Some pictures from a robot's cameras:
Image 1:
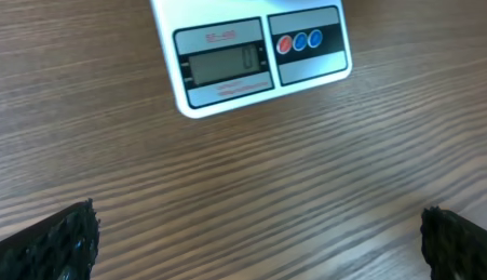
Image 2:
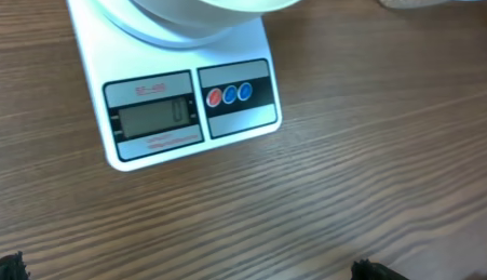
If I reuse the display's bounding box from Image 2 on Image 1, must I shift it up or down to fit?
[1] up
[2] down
1
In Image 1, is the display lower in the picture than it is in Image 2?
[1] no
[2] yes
1
